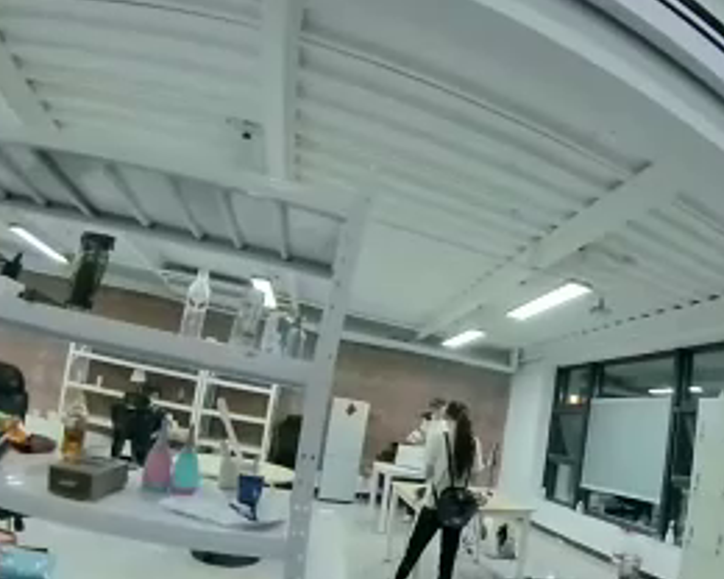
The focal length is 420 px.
Report the depth value at pixel 449,524. In metres, please. Reply in plain English. Answer: Pixel 449,524 sits about 2.48 metres away.
What's the 3D distance pixel 552,569 to pixel 210,240? In metres, please. Reply in plain English. Answer: The distance is about 4.03 metres.
Estimate the distance between the camera and pixel 210,240. In metres, please. Reply in plain English. Answer: Maybe 1.65 metres.
So how far away from us is pixel 446,187 in this picture? In metres, please. Reply in plain English. Answer: It's 2.82 metres away.
Could you estimate how far pixel 552,569 is from the camera? In metres, please. Reply in plain English. Answer: 3.24 metres.
I need to know which is nearer the camera, pixel 332,40 or pixel 471,251. Reply in plain English. Answer: Pixel 332,40 sits closer.
